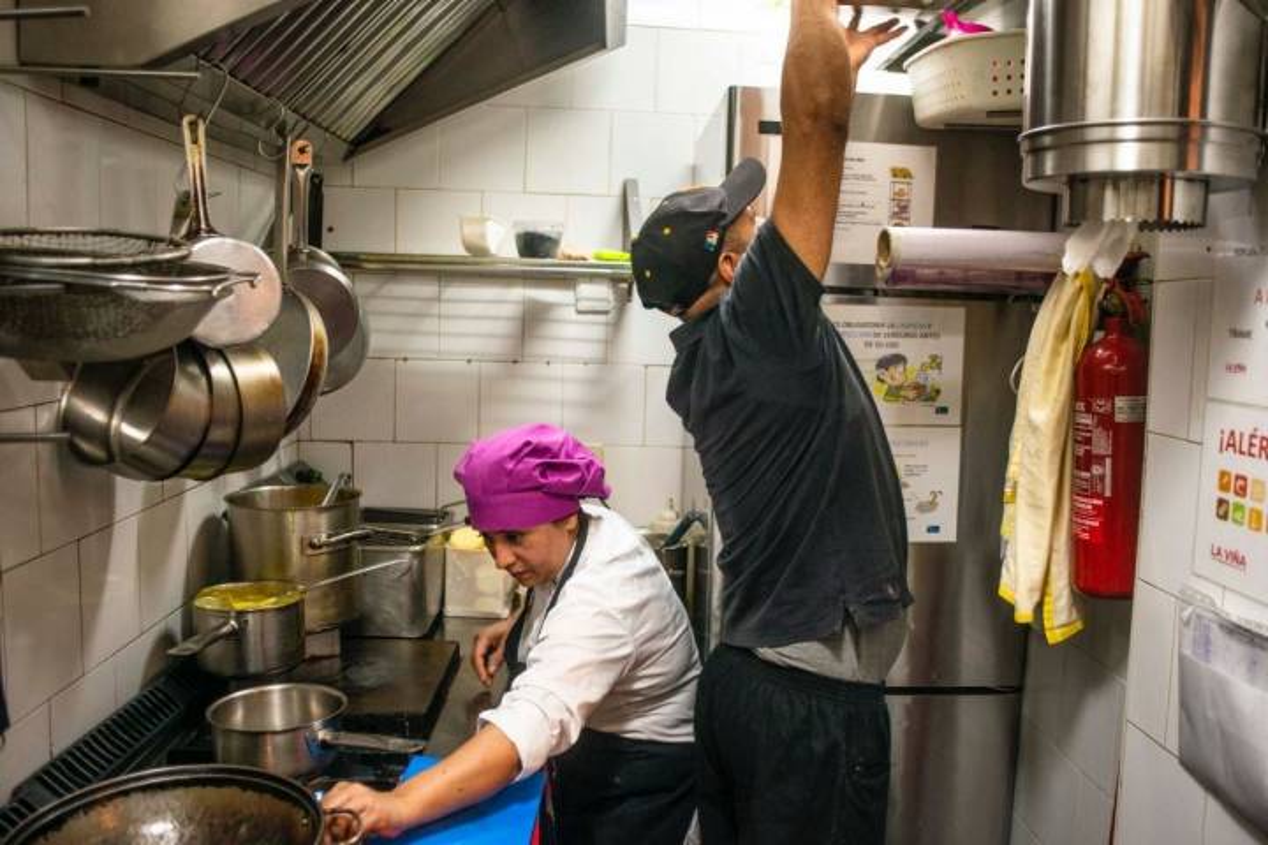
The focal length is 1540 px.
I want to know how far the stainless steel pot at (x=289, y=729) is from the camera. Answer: Roughly 240.7 cm from the viewpoint.
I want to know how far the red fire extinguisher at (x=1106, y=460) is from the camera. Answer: Roughly 257.9 cm from the viewpoint.
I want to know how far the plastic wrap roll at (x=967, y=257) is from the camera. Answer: Roughly 277.8 cm from the viewpoint.
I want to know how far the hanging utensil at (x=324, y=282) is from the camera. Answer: Roughly 299.9 cm from the viewpoint.
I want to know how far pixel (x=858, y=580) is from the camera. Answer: Roughly 244.1 cm from the viewpoint.
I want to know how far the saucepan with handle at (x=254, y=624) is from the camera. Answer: Roughly 273.4 cm from the viewpoint.
